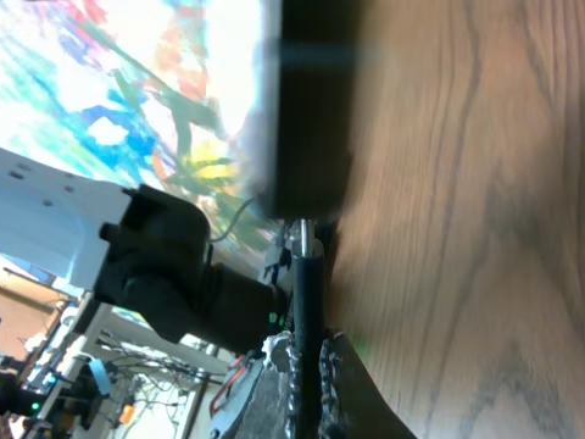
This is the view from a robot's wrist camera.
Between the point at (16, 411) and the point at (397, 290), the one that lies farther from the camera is the point at (16, 411).
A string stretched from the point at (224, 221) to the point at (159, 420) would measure 76 in.
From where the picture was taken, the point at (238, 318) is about 12 in away.
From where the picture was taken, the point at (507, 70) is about 12 in away.
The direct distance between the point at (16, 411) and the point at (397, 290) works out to 51 in.
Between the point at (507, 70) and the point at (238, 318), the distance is 11 in.
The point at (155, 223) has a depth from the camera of 11 in.
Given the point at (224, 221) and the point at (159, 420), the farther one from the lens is the point at (159, 420).
